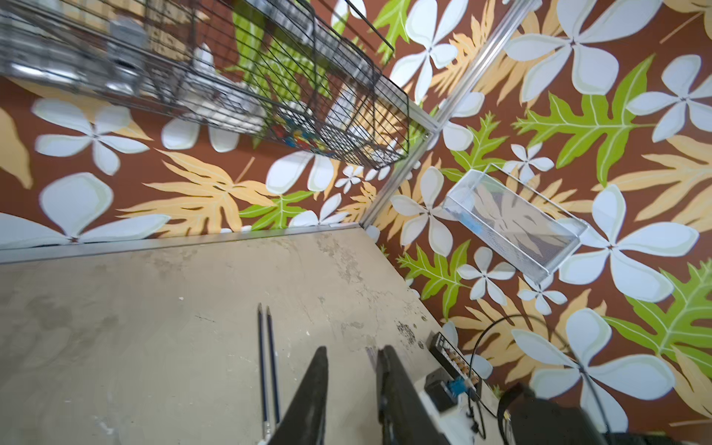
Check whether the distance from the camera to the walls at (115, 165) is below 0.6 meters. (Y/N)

Y.

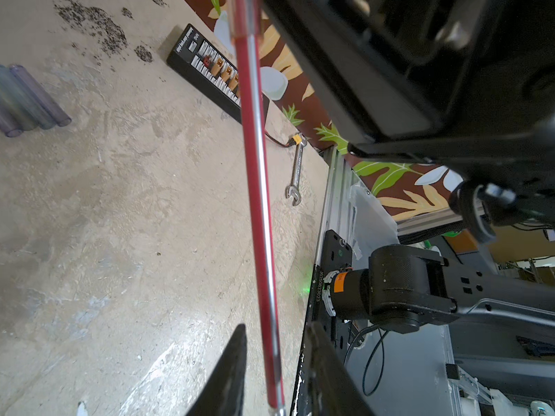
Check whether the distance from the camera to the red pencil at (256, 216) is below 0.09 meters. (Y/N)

Y.

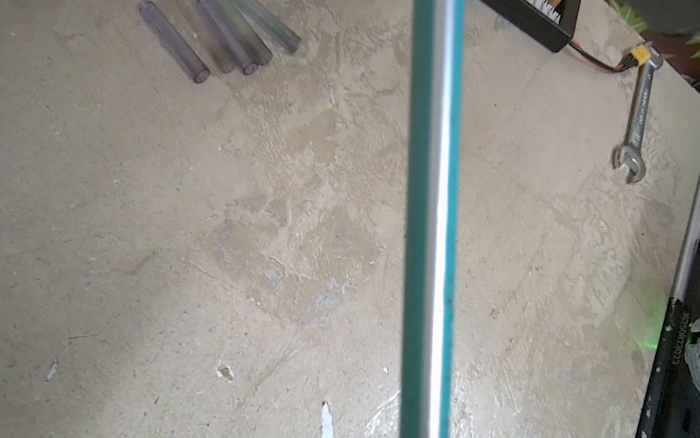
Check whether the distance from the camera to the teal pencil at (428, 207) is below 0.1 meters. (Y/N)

Y.

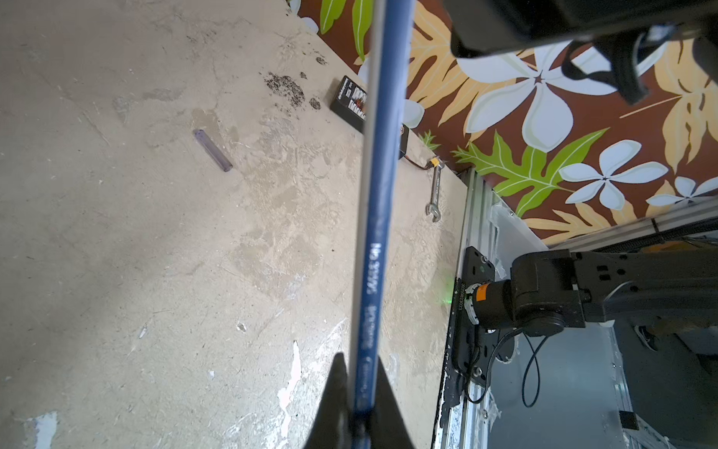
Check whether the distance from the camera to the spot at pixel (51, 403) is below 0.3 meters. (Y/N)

Y.

